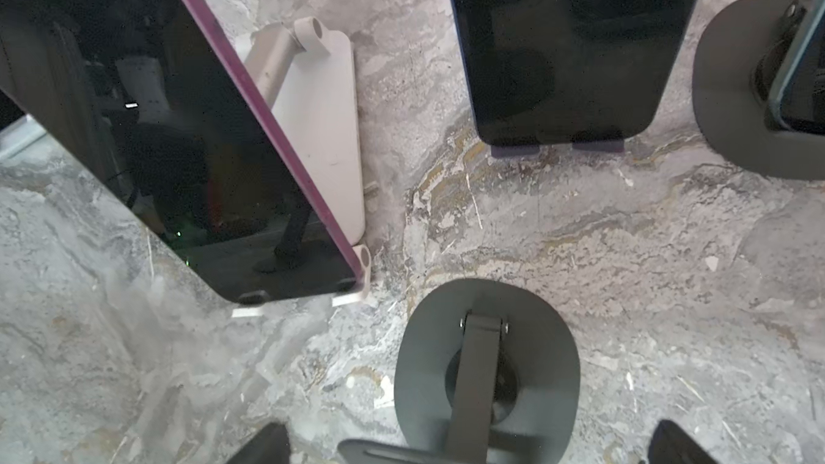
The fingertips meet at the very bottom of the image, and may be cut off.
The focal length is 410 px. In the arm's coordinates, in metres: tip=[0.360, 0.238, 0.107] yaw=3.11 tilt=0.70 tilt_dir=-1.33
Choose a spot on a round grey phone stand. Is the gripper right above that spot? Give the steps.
Round grey phone stand: at (486, 374)
Spot straight below the gripper: (507, 376)
Error right in the picture ≈ -0.006 m
Error up in the picture ≈ 0.004 m
Picture right, in the arm's axes = (cos(yaw), sin(yaw)) = (cos(3.11), sin(3.11)) = (-1.000, 0.032)
Picture up, in the arm's axes = (-sin(yaw), cos(yaw)) = (-0.032, -1.000)
Move = error right × picture right + error up × picture up = -0.006 × (-1.000, 0.032) + 0.004 × (-0.032, -1.000) = (0.006, -0.004) m
Target = tip + move = (0.360, 0.238) + (0.006, -0.004) = (0.366, 0.234) m
Length of the move = √(0.006² + (-0.004)²) = 0.007 m
Lined up (within 0.02 m)? 0.007 < 0.02, so yes
